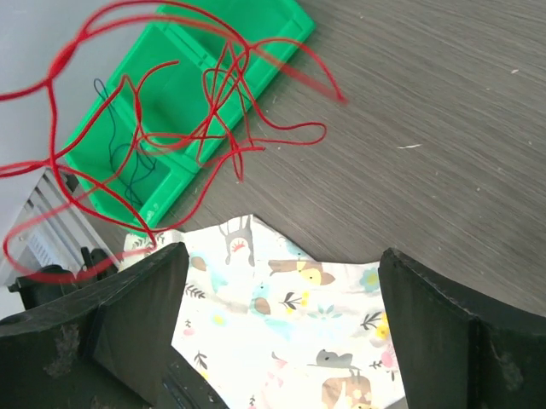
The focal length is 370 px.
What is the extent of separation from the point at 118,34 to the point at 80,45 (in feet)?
0.212

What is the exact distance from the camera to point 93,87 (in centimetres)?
66.4

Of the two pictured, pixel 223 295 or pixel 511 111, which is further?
pixel 223 295

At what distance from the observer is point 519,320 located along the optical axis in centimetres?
7.1

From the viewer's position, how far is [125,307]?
96mm

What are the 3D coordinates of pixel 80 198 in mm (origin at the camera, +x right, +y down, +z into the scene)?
(-330, -9, 646)

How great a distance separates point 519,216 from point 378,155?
0.502 ft

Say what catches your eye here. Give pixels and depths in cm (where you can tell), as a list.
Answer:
- patterned cloth (290, 316): 39.8 cm
- red cable (214, 112)
- green bin (273, 25)

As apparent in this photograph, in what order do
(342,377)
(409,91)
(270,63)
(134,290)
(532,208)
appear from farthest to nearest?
(270,63) → (409,91) → (342,377) → (532,208) → (134,290)

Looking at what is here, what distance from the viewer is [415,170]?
391mm

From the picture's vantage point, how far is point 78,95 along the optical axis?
65.5 centimetres

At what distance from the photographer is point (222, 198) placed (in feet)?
1.658

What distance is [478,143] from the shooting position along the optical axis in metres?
0.365

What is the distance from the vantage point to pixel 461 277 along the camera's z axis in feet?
1.169

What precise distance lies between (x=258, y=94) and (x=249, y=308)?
262 millimetres

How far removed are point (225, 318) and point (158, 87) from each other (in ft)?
1.162

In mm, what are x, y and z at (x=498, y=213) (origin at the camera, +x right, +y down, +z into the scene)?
(220, 9, 348)

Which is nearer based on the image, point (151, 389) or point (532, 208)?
point (151, 389)
